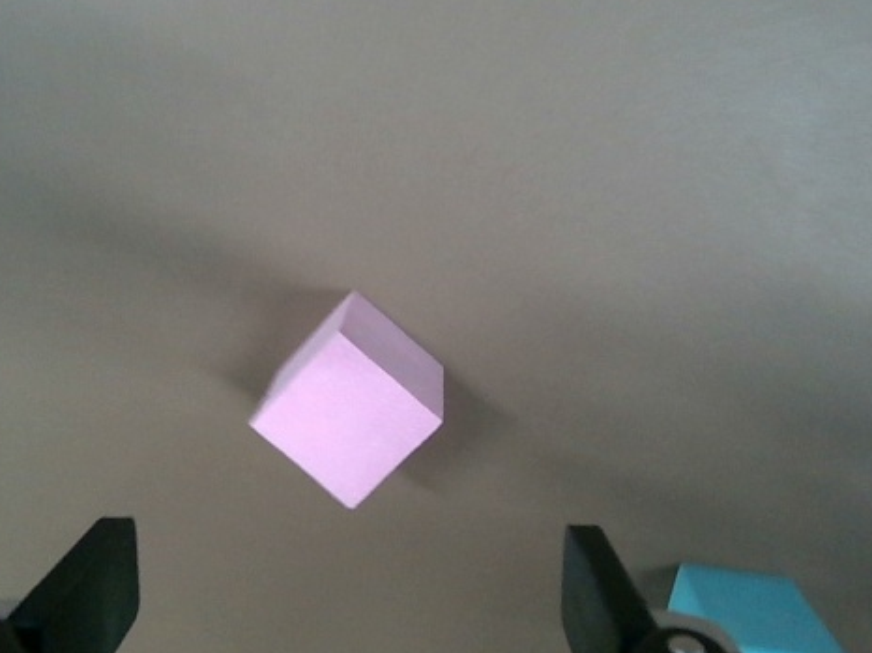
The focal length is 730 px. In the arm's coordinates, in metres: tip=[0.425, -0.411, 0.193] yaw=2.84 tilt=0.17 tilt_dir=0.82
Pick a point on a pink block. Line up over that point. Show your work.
Pink block: at (356, 399)
Going straight down, the gripper lands at: (406, 314)
Offset right in the image ≈ -0.017 m
Offset up in the image ≈ -0.018 m
Image right, in the arm's axes = (cos(yaw), sin(yaw)) = (cos(2.84), sin(2.84)) = (-0.955, 0.297)
Image up, in the arm's axes = (-sin(yaw), cos(yaw)) = (-0.297, -0.955)
Move = offset right * image right + offset up * image up = -0.017 * (-0.955, 0.297) + (-0.018) * (-0.297, -0.955) = (0.022, 0.012) m
Target = tip + move = (0.425, -0.411) + (0.022, 0.012) = (0.447, -0.399) m
Length of the move = sqrt(0.022^2 + 0.012^2) = 0.025 m
Lined up already (within 0.02 m)? 0.025 >= 0.02, so no
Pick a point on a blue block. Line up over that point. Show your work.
Blue block: at (775, 629)
Going straight down, the gripper lands at: (406, 314)
Offset right in the image ≈ 0.174 m
Offset up in the image ≈ -0.138 m
Image right, in the arm's axes = (cos(yaw), sin(yaw)) = (cos(2.84), sin(2.84)) = (-0.955, 0.297)
Image up, in the arm's axes = (-sin(yaw), cos(yaw)) = (-0.297, -0.955)
Move = offset right * image right + offset up * image up = 0.174 * (-0.955, 0.297) + (-0.138) * (-0.297, -0.955) = (-0.125, 0.183) m
Target = tip + move = (0.425, -0.411) + (-0.125, 0.183) = (0.300, -0.228) m
Length of the move = sqrt((-0.125)^2 + 0.183^2) = 0.222 m
Lined up already (within 0.02 m)? 0.222 >= 0.02, so no
